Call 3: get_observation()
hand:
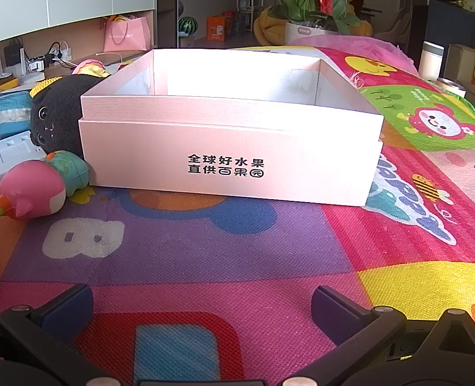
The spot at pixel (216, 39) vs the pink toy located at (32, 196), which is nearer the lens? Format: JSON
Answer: {"result": "pink toy located at (32, 196)"}
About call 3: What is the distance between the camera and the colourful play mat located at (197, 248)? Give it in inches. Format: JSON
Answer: {"result_in": 7.3}
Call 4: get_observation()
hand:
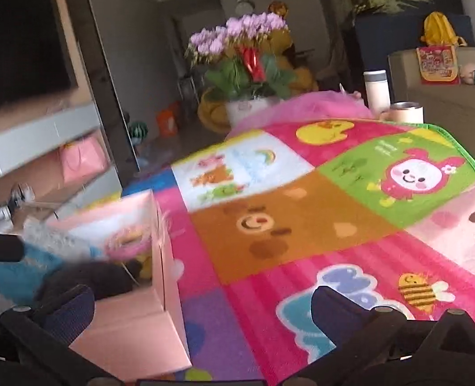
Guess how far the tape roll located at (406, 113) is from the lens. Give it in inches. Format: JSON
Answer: {"result_in": 27.8}
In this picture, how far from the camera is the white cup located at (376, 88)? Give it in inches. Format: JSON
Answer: {"result_in": 32.3}
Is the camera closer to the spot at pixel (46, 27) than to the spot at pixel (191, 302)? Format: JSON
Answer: {"result": false}
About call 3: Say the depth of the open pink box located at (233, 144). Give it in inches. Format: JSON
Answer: {"result_in": 8.1}
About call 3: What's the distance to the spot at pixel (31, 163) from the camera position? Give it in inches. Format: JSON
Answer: {"result_in": 7.1}
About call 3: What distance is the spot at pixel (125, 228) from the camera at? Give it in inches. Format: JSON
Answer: {"result_in": 7.6}
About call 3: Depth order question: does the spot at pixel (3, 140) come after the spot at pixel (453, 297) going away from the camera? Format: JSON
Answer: {"result": true}
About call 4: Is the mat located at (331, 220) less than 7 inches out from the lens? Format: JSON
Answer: {"result": false}
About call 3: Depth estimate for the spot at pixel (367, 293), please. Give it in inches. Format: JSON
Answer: {"result_in": 6.4}
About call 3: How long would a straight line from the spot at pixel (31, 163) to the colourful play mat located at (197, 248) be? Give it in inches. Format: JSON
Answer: {"result_in": 4.7}
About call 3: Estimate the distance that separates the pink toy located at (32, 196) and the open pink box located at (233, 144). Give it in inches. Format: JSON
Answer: {"result_in": 5.1}
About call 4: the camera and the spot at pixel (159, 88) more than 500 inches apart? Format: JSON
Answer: {"result": false}
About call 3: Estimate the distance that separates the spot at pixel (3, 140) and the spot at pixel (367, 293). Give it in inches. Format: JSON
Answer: {"result_in": 12.5}
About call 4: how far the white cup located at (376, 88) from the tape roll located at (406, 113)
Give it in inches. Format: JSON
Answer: {"result_in": 5.8}
